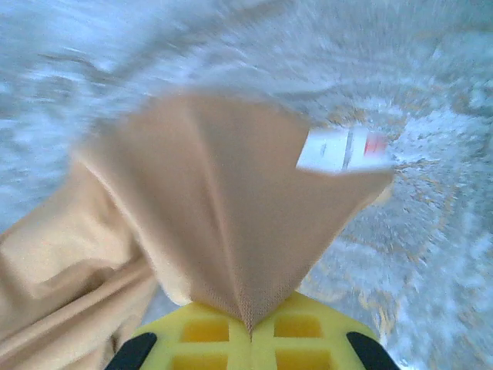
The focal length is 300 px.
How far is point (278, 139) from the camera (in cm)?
21.0
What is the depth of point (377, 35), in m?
0.196
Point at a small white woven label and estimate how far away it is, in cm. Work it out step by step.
Location: (353, 149)
Opposite edges: (302, 151), (384, 150)
Size in the image = √((384 − 302)² + (151 − 150)²) = 82 px
Actual size ≈ 5.5 cm
Depth = focal length × actual size ÷ size in the image = 300 × 5.5 ÷ 82 = 20.1 cm
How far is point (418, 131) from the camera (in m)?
0.191
